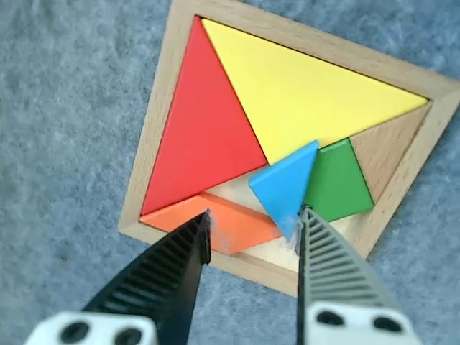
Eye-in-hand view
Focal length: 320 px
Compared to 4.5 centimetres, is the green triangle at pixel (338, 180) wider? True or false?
False
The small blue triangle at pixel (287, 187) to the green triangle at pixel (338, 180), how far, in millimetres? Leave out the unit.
23
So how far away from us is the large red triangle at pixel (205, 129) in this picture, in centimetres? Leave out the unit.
14.1
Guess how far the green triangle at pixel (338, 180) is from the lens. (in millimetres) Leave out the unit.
140
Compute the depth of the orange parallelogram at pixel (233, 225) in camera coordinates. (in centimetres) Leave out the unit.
15.3
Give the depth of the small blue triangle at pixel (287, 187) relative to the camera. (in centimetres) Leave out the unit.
13.6
